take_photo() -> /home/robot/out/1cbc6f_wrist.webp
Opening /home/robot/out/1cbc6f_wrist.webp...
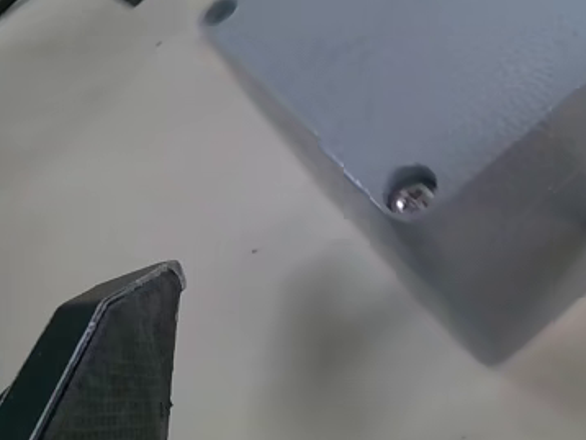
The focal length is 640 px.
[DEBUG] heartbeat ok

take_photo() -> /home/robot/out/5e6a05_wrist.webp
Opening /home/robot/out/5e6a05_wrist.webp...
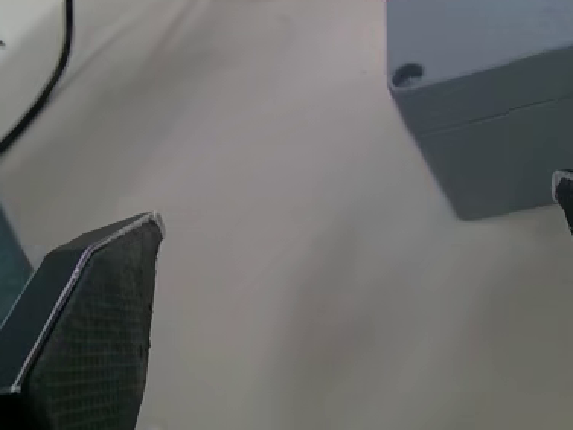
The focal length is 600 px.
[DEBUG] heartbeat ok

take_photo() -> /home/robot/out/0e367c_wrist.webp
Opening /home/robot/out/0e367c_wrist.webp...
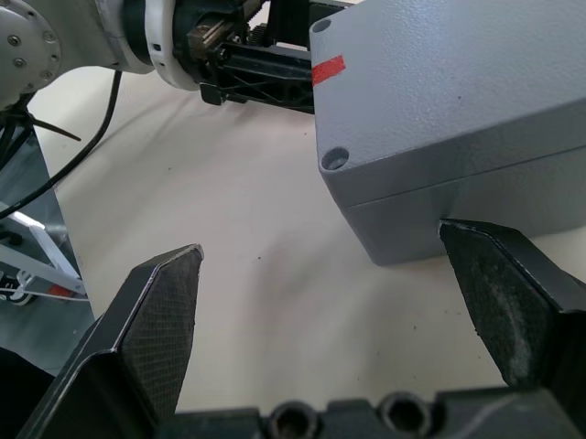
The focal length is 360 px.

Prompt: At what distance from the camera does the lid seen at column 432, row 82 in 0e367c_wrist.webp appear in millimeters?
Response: 87

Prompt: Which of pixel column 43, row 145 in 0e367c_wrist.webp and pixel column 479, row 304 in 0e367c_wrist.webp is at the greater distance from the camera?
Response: pixel column 43, row 145 in 0e367c_wrist.webp

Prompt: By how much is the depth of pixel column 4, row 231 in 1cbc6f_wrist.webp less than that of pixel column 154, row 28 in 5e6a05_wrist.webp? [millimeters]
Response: 110

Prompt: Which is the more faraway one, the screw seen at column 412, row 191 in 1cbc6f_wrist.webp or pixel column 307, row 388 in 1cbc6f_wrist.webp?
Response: pixel column 307, row 388 in 1cbc6f_wrist.webp

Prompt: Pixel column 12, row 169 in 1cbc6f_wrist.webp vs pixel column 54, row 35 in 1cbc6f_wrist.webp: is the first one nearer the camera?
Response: Yes

